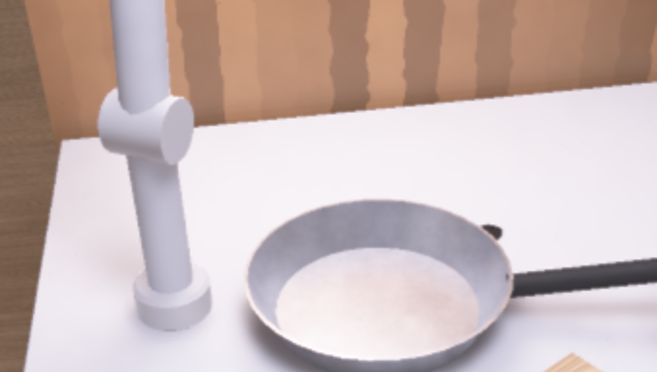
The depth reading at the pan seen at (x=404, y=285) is 37.1 inches.
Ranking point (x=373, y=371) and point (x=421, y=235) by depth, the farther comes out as point (x=421, y=235).
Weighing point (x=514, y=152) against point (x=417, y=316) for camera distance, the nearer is point (x=417, y=316).
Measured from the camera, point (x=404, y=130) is 47.5 inches away.
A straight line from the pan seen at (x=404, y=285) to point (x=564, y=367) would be 7.8 inches long.
